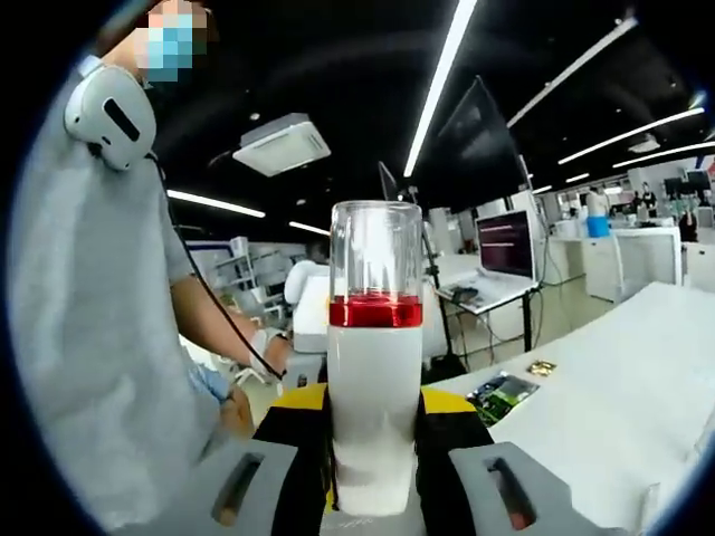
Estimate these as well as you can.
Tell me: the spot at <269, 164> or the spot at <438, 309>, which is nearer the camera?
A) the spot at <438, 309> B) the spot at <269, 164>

A)

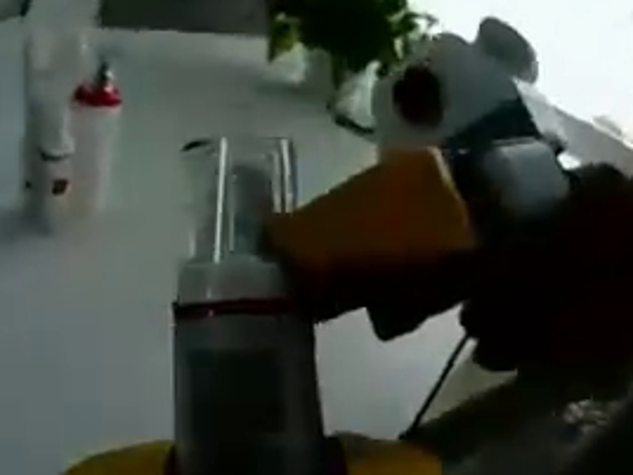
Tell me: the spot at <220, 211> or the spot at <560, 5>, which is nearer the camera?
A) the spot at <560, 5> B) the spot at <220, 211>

B)

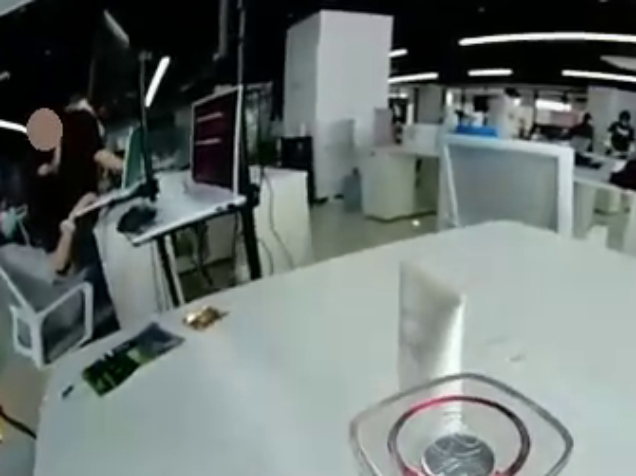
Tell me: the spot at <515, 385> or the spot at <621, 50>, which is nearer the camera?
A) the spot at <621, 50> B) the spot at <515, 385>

B)

